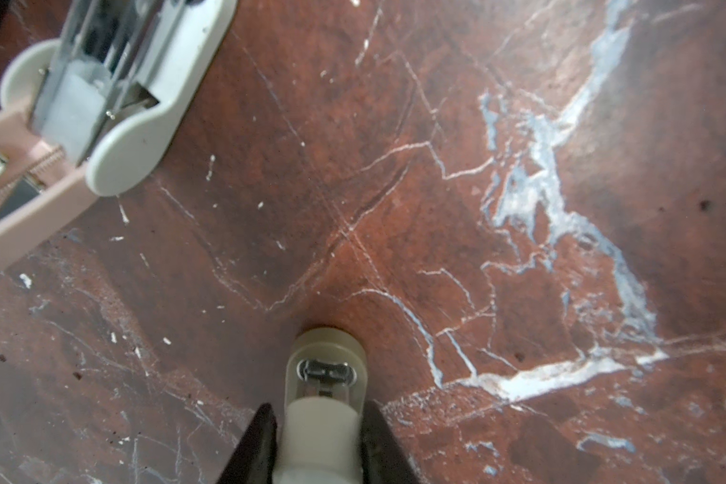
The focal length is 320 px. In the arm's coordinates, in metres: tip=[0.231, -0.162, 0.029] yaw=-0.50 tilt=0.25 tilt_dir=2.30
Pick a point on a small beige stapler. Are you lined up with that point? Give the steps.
Small beige stapler: pixel (325, 368)
Spot straight below the gripper: (316, 422)
Gap right in the image: about 0.001 m
Gap up in the image: about 0.009 m
Image right, in the arm's axes = (cos(yaw), sin(yaw)) = (cos(-0.50), sin(-0.50)) = (0.878, -0.479)
Image up, in the arm's axes = (-sin(yaw), cos(yaw)) = (0.479, 0.878)
Move = gap right * image right + gap up * image up = 0.001 * (0.878, -0.479) + 0.009 * (0.479, 0.878) = (0.005, 0.007) m
Target = tip + move = (0.231, -0.162) + (0.005, 0.007) = (0.236, -0.155) m
Length of the move = sqrt(0.005^2 + 0.007^2) = 0.009 m
Lined up (within 0.02 m)? 0.009 < 0.02, so yes
